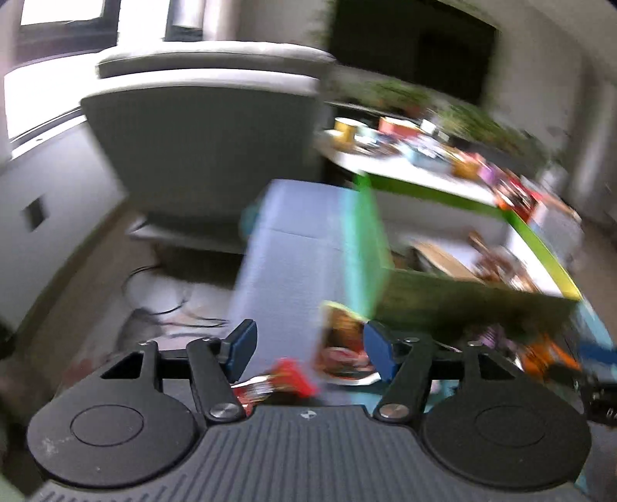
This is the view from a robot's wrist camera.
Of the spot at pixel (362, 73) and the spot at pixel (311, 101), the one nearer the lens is the spot at pixel (311, 101).
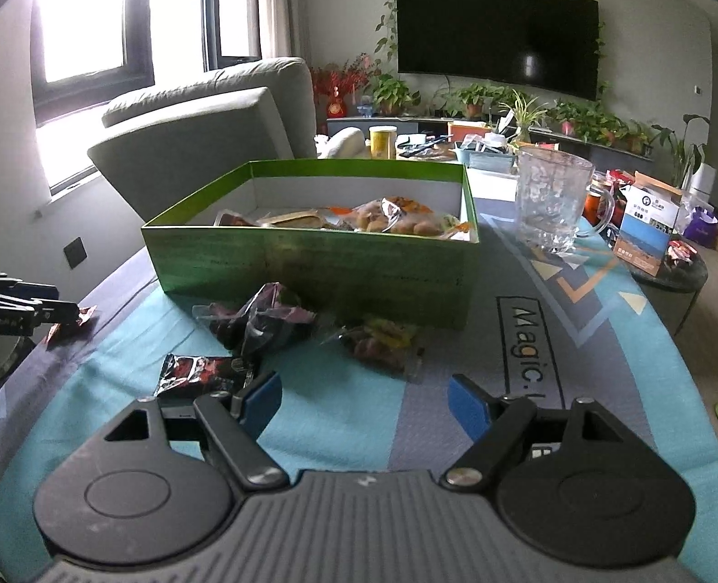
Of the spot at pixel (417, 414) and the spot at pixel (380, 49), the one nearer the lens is the spot at pixel (417, 414).
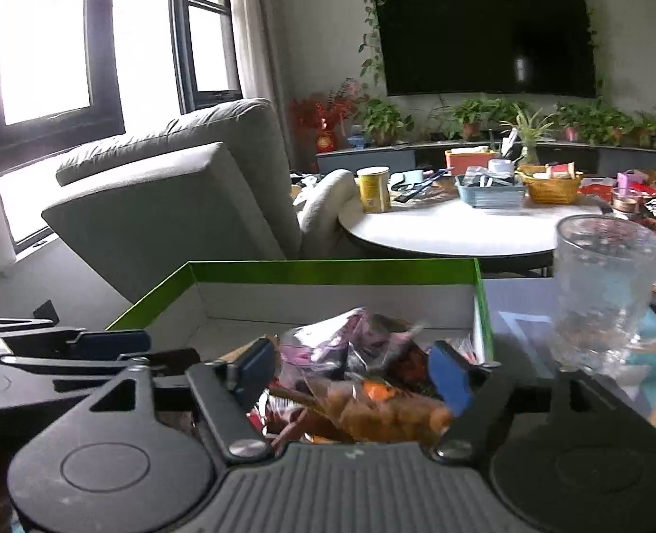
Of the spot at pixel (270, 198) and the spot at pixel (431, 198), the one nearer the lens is the spot at pixel (270, 198).
